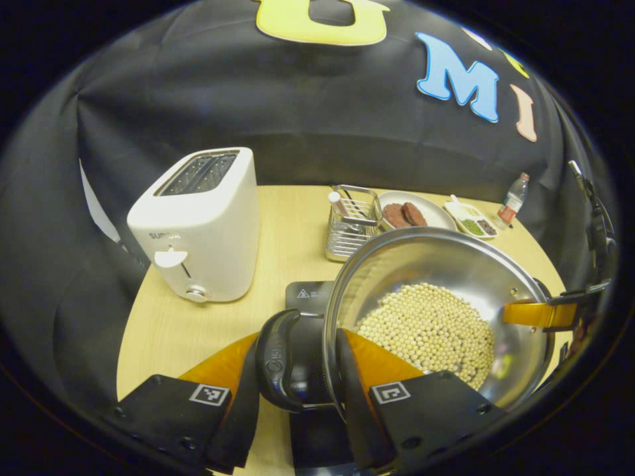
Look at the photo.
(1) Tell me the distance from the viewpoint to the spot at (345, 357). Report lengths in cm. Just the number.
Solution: 9.9
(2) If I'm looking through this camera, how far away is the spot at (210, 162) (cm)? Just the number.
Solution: 29.1
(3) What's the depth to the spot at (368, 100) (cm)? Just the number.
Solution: 40.6
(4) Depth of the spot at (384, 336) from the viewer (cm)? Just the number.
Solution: 18.0
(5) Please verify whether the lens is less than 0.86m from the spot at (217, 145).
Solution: yes
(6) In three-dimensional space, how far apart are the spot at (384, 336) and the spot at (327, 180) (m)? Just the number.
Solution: 0.485
